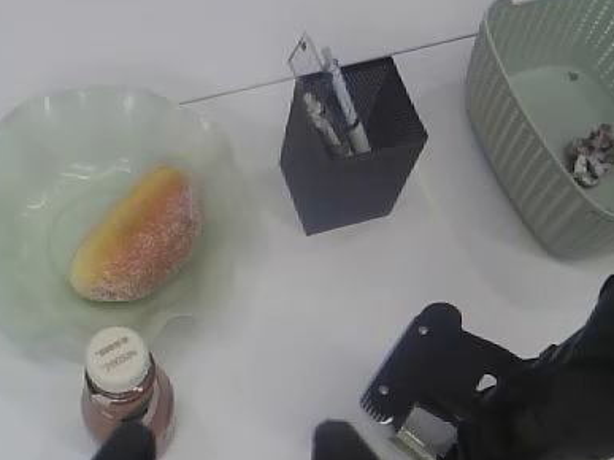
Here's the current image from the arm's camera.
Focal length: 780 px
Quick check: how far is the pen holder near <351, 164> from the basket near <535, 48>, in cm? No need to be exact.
26 cm
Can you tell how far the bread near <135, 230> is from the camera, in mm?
540 mm
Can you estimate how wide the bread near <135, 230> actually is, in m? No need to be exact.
0.06 m
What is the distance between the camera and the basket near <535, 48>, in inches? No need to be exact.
26 in
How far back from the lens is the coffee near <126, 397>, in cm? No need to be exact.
40 cm
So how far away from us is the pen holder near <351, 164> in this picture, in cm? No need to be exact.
52 cm
